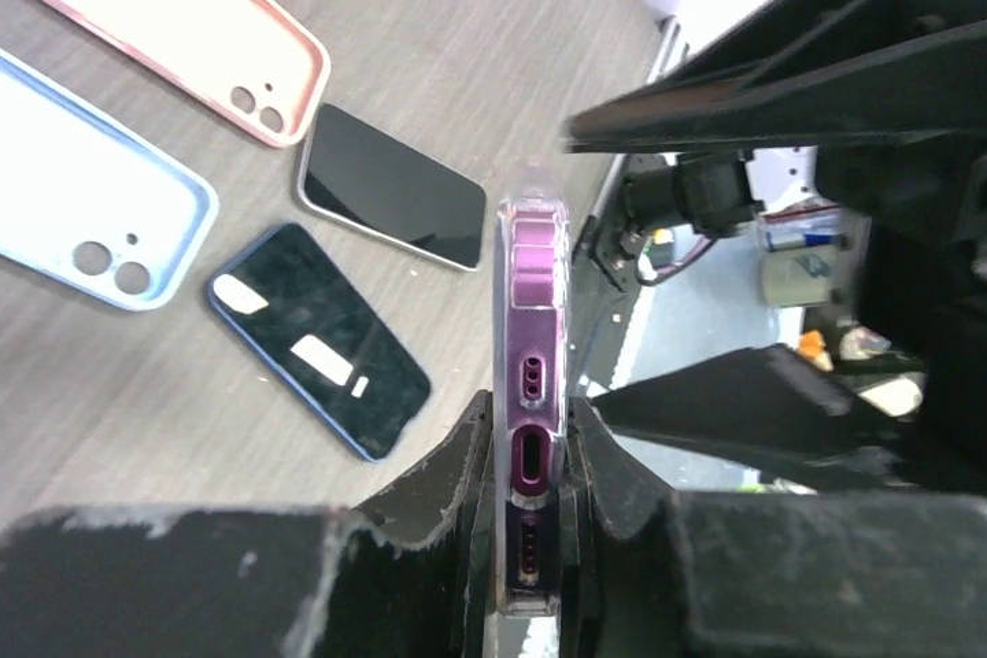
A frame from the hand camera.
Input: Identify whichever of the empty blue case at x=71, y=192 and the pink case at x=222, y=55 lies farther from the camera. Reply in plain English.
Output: The more distant is the pink case.
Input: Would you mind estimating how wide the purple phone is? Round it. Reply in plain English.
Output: I'd say 0.01 m.
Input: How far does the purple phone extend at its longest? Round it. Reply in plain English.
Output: Best guess, 0.07 m.
